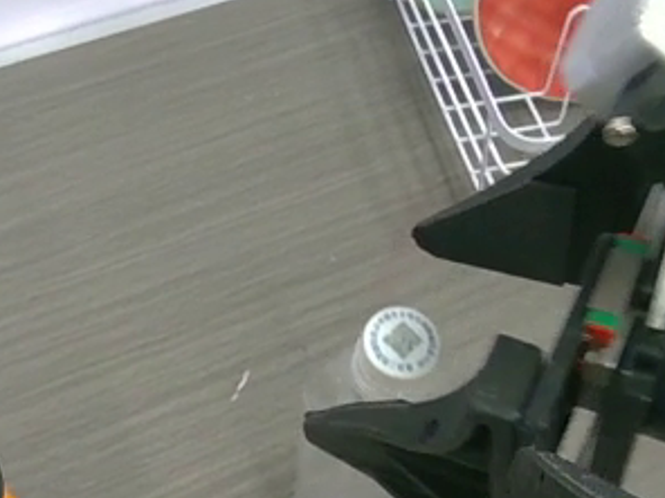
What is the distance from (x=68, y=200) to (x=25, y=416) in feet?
0.54

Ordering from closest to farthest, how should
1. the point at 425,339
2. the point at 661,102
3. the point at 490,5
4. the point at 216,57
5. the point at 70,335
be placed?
the point at 661,102
the point at 425,339
the point at 70,335
the point at 490,5
the point at 216,57

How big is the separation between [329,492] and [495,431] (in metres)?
0.24

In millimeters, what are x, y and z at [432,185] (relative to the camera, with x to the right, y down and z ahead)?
(69, -43, 637)

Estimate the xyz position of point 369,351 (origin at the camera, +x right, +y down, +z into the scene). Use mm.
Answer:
(13, 37, 314)

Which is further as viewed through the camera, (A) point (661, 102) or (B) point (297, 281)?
(B) point (297, 281)

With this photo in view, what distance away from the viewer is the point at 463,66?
0.69 meters

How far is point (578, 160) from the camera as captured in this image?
284mm

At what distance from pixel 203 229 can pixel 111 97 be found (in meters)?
0.14

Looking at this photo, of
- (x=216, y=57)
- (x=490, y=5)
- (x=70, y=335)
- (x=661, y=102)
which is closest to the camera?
(x=661, y=102)

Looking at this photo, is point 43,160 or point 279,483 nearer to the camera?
point 279,483

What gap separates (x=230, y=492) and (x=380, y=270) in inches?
7.18

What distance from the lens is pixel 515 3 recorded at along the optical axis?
2.011 ft

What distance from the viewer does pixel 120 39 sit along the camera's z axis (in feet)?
2.31

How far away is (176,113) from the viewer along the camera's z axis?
0.66 meters

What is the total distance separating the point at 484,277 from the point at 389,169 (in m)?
0.11

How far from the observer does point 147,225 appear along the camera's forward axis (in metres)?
0.60

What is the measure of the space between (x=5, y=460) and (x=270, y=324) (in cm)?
18.2

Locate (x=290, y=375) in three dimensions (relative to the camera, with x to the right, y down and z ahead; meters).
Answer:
(-0.026, 0.079, 0.541)

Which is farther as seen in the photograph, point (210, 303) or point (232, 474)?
point (210, 303)

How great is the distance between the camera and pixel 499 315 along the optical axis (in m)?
0.58

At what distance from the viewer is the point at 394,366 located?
0.31m

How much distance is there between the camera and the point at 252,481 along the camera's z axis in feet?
1.64
